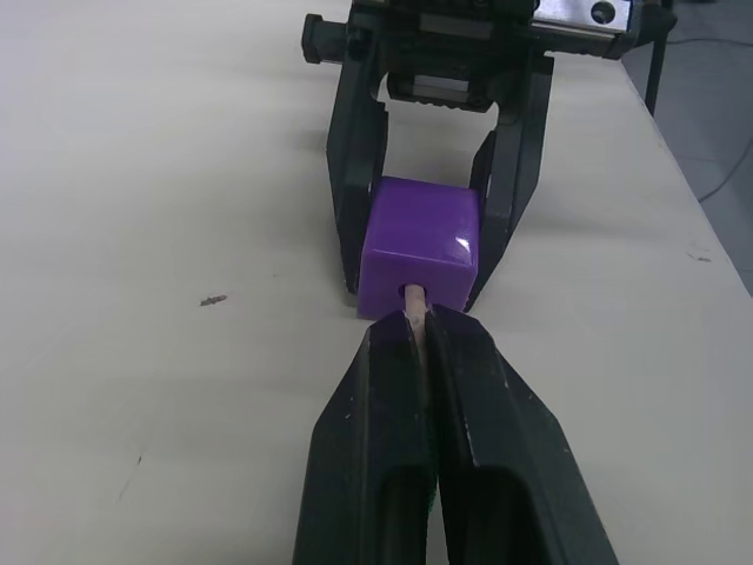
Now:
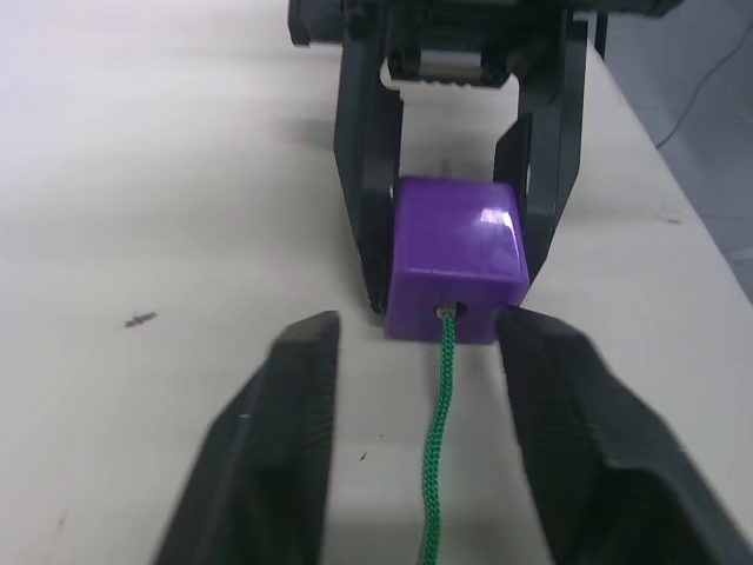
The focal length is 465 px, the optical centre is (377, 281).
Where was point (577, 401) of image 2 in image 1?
on the gripper
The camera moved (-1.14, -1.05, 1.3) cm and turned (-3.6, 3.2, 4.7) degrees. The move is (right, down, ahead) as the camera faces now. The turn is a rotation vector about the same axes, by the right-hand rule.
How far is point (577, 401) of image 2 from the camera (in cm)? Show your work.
Same point in image 1: it moves with the camera, so can't triangulate
Depth by eye ≈ 6.3 cm
